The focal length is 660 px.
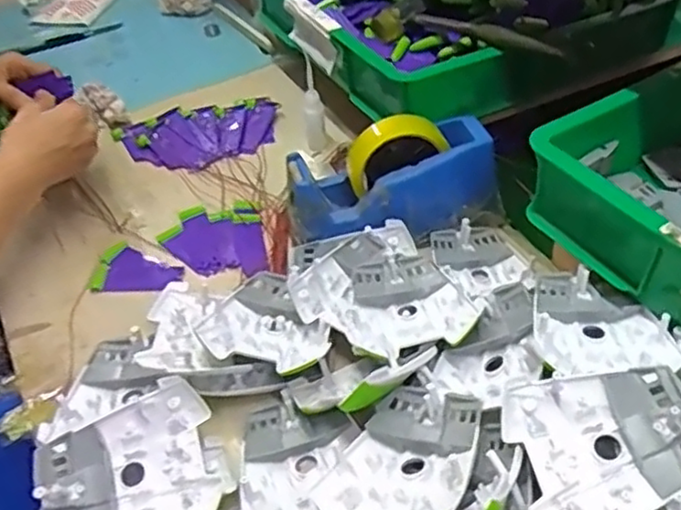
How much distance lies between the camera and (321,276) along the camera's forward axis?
0.55 metres

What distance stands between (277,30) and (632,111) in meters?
0.56

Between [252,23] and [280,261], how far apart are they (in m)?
0.48

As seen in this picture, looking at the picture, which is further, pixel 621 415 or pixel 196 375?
pixel 196 375

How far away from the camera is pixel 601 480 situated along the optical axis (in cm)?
37.8

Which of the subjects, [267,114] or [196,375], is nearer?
[196,375]

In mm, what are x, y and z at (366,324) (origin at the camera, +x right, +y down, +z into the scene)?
(22, 53, 512)

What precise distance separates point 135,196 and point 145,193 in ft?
0.04

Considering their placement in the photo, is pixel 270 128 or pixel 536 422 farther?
pixel 270 128

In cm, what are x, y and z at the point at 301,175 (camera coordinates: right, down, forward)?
(-3.3, -7.2, 59.9)

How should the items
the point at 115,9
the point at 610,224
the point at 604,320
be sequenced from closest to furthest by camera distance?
the point at 604,320
the point at 610,224
the point at 115,9

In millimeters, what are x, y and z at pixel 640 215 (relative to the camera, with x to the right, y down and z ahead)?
(193, -26, 407)

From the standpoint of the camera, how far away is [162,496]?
18.22 inches

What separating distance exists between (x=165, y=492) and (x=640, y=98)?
1.505 feet

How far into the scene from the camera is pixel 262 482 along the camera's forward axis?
0.47 metres

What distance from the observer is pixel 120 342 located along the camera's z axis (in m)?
0.57

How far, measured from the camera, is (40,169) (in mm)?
634

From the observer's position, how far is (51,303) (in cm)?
63.2

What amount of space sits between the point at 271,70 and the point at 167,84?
0.591 ft

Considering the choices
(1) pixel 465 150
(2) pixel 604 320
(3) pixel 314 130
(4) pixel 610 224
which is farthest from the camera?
(3) pixel 314 130

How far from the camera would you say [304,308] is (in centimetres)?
53.4

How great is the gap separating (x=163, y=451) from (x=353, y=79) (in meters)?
0.44

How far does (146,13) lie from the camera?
1051 millimetres
